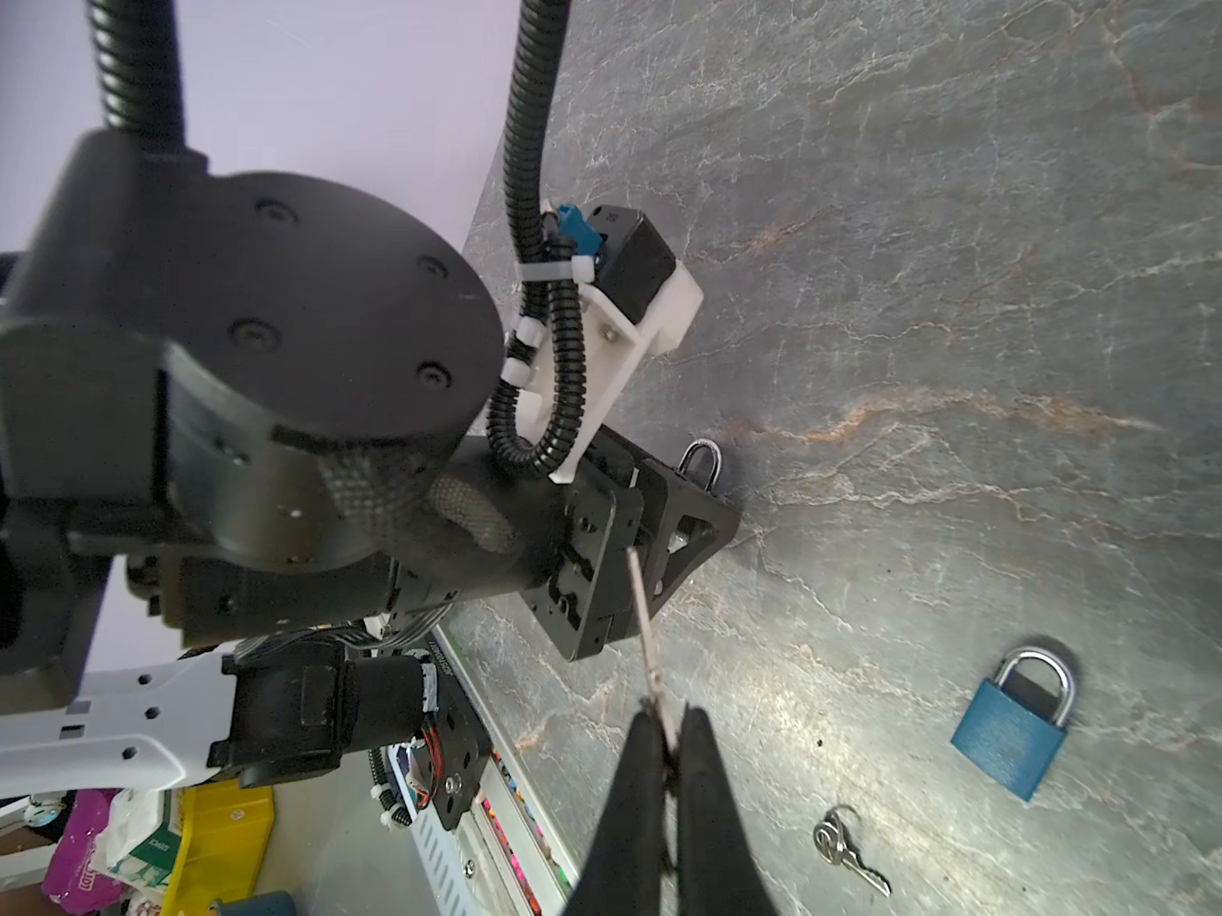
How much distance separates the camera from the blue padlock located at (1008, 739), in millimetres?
167 millimetres
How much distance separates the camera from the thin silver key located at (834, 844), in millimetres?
205 millimetres
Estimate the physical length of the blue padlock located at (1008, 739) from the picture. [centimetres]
4.3 centimetres
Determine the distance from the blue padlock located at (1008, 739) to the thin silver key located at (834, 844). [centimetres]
8.3 centimetres
